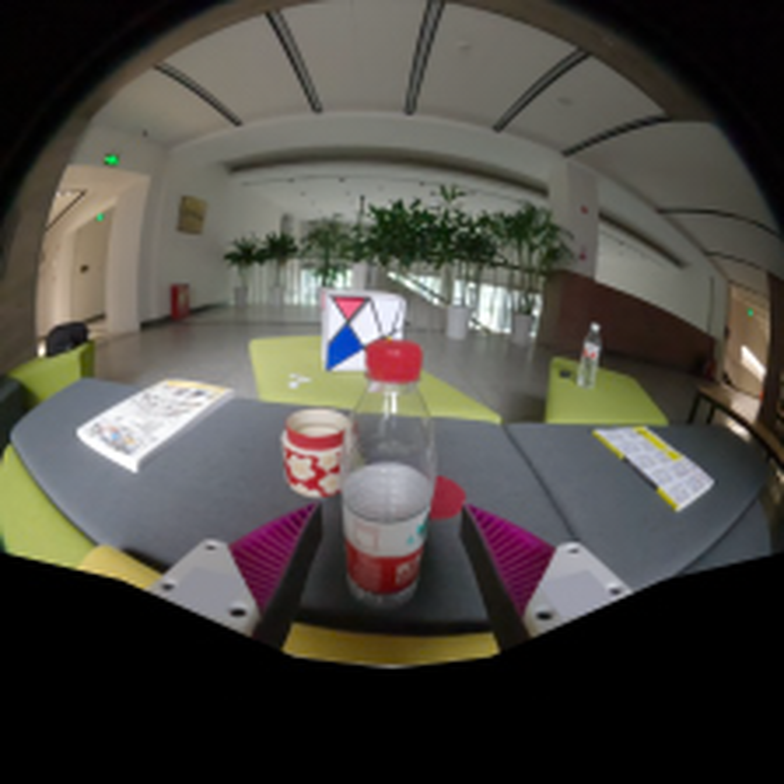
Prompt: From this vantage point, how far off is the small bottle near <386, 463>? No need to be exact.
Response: Roughly 7 inches

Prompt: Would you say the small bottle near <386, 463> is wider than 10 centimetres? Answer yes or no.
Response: No

